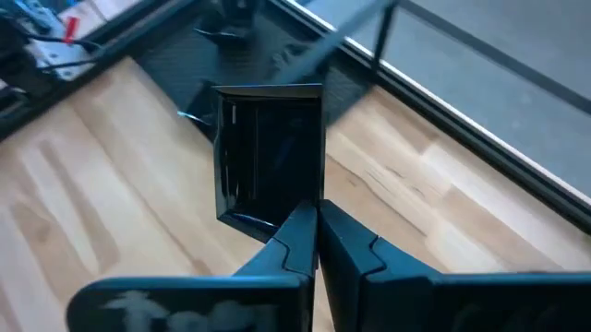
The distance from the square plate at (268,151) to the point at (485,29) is 1889 millimeters.
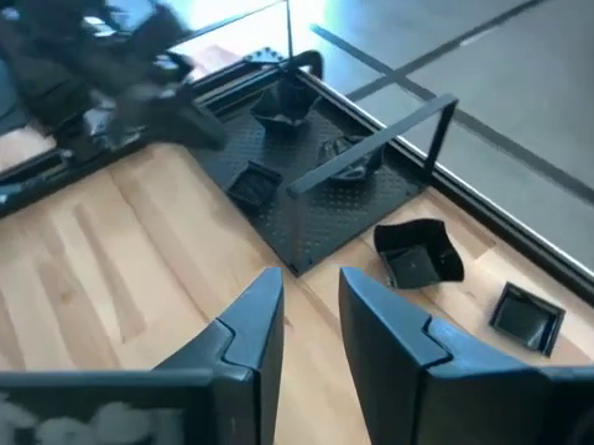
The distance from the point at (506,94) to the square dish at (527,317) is 1907 millimeters.
